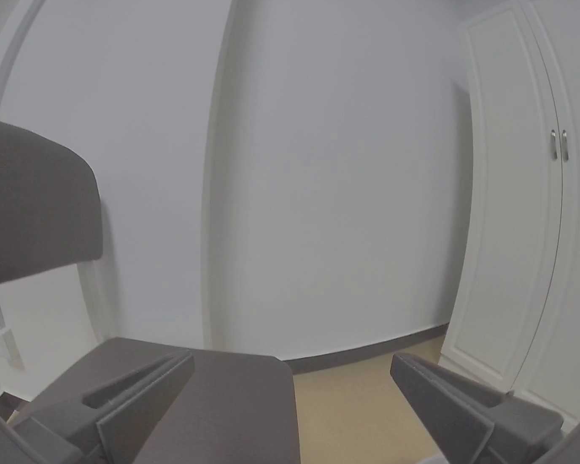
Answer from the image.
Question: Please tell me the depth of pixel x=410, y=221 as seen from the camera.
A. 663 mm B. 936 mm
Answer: B

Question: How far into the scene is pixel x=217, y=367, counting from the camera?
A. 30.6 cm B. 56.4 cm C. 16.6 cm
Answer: A

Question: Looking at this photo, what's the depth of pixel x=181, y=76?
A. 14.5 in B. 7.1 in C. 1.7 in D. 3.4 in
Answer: A

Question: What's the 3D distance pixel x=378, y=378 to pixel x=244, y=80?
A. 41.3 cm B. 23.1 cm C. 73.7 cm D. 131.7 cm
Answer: D

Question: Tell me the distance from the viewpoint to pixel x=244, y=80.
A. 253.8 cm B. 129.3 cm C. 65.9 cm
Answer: C

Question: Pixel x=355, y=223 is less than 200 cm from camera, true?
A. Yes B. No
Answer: A

